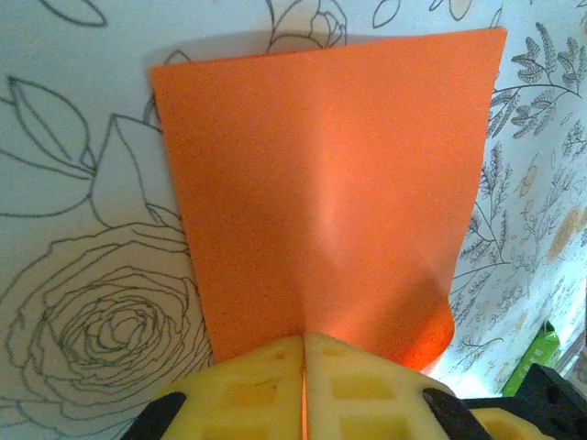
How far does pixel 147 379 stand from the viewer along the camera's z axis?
6.7 cm

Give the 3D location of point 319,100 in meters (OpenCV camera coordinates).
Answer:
(0.004, -0.023, 0.067)

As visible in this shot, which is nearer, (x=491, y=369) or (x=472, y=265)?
(x=472, y=265)

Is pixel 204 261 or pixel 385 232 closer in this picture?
pixel 204 261

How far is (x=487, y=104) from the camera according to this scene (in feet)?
0.348

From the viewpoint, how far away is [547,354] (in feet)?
0.962

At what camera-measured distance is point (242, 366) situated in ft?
0.241

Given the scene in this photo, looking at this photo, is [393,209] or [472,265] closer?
[393,209]

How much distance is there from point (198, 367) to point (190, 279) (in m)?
0.022

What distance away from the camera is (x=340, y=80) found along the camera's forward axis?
6.9 centimetres

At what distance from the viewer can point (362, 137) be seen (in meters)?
0.078

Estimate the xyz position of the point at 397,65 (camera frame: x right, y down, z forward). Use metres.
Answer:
(0.022, -0.034, 0.077)

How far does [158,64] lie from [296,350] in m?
0.063

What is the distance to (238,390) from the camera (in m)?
0.066

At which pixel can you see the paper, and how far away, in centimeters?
(321,183), 7.5 centimeters

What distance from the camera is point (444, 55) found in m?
0.085

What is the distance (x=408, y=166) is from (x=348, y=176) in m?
0.022

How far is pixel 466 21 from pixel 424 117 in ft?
0.081
